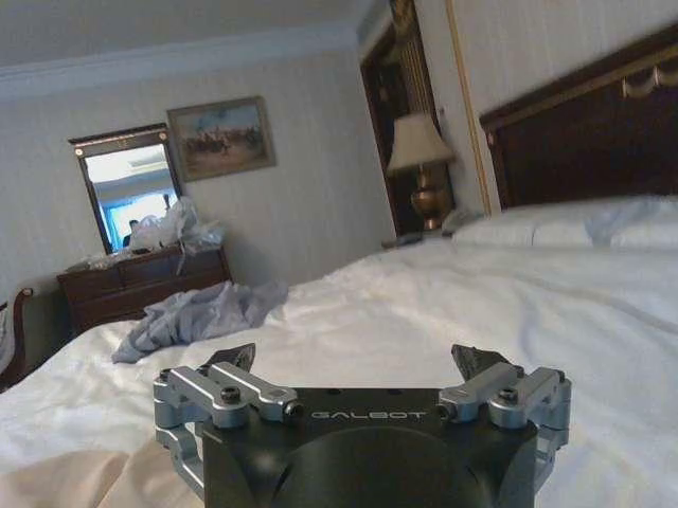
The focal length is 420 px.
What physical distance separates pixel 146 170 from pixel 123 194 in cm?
26.7

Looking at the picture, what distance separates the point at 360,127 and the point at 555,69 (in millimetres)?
2270

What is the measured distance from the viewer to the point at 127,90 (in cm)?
337.5

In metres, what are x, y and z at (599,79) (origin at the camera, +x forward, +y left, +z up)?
(1.484, -0.960, 0.643)

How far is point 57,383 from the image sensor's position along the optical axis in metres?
1.037

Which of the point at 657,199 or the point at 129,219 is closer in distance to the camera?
the point at 657,199

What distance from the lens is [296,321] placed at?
115.4cm

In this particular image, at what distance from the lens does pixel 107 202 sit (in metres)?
3.351

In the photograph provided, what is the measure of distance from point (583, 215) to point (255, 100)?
9.774ft

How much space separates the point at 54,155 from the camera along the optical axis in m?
3.280

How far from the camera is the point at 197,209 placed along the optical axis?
3.260 m

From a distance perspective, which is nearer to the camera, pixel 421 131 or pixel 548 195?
pixel 548 195

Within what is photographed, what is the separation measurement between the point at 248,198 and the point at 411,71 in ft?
5.580

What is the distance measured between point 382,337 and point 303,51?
3.514m

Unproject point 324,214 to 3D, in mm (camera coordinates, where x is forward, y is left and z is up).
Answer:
(3815, 84, 393)

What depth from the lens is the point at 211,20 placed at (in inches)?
124.57

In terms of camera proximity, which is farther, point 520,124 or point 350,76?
point 350,76

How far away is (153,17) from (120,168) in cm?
117.3

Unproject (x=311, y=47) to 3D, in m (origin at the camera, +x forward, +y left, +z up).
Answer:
(3.707, 0.197, 1.892)

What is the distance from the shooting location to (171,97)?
345.6cm

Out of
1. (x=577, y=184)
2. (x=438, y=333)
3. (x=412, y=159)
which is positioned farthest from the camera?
(x=412, y=159)

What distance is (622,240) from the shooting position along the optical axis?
40.49 inches

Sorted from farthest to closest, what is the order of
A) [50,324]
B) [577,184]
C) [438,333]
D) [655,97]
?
[50,324] > [577,184] > [655,97] > [438,333]
